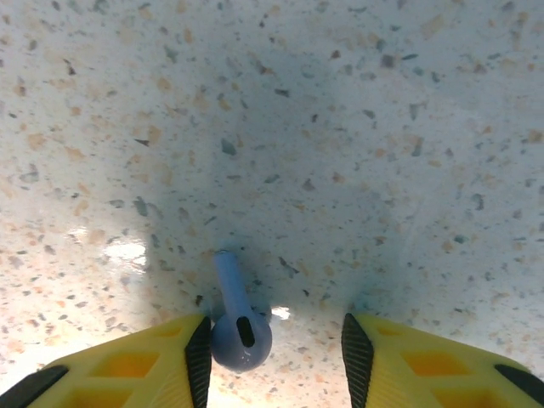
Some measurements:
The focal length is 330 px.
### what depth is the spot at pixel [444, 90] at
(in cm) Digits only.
7.5

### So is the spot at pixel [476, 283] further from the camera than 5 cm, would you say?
yes

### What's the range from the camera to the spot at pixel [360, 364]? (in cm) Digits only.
7.7

